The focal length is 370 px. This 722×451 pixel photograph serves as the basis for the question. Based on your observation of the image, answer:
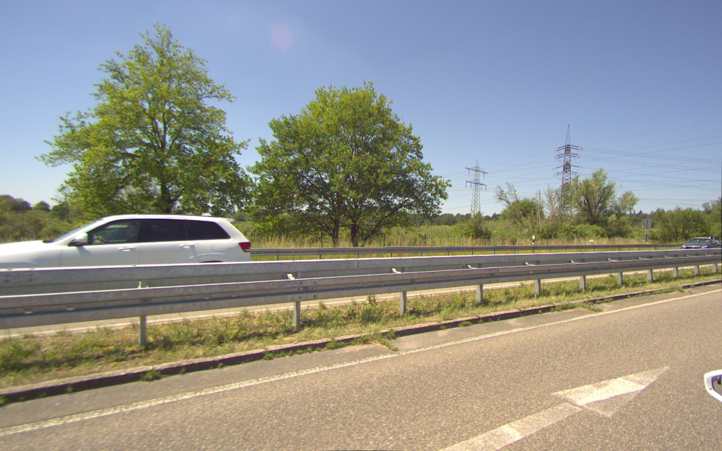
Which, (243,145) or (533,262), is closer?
(533,262)

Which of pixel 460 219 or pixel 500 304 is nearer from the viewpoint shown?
pixel 500 304

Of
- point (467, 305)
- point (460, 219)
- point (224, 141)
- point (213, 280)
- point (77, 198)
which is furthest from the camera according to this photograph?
point (460, 219)

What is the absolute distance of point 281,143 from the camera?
2635 cm

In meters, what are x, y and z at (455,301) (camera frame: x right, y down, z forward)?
(1.78, 1.35, 7.12)

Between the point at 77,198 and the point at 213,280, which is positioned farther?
the point at 77,198

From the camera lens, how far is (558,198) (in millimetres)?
47723

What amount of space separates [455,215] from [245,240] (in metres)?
32.0

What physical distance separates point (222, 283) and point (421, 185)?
26.1 metres

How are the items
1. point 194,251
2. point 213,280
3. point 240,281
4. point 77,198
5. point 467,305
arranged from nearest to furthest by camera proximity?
point 240,281
point 213,280
point 467,305
point 194,251
point 77,198

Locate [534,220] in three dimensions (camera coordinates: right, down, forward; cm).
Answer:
(2117, -87, 4593)

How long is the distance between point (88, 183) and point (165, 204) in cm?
384

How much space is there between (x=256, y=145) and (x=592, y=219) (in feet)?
174

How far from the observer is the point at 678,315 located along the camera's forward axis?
674 cm

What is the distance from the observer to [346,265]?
5897 millimetres

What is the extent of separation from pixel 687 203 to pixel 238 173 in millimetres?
85460

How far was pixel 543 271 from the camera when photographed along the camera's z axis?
27.2 ft

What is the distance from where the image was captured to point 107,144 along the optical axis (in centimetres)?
1882

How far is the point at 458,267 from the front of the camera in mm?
6831

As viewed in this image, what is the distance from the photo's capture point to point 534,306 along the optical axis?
7.08 m

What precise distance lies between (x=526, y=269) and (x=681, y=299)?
3693 millimetres

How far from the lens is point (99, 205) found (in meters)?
23.0

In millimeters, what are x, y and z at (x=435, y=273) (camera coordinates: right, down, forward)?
(1277, 767, 6603)
